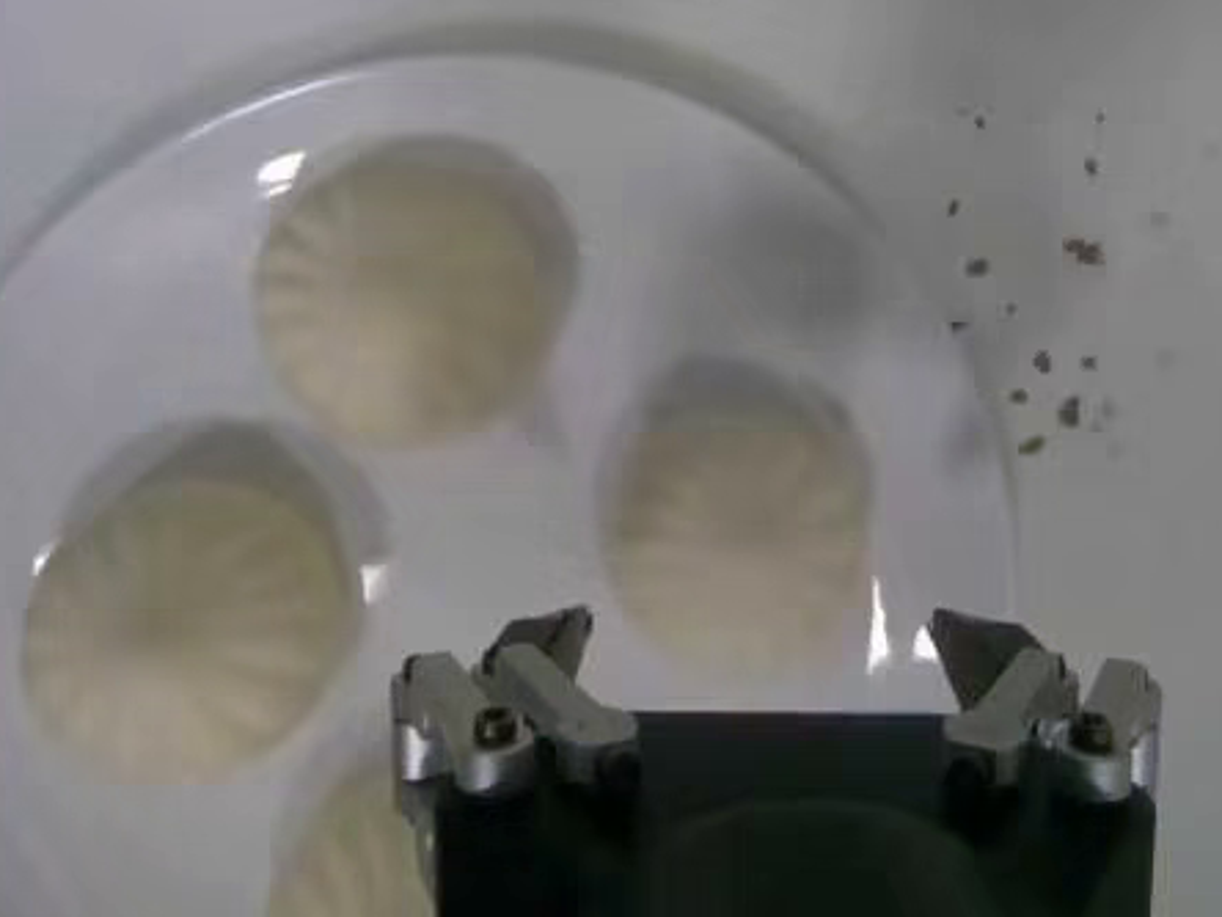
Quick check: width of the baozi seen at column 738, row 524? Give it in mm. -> 84 millimetres
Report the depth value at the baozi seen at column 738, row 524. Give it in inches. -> 11.6 inches
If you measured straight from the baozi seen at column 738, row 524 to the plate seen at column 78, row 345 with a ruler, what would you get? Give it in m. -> 0.199 metres
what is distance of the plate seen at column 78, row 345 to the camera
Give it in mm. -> 250 millimetres
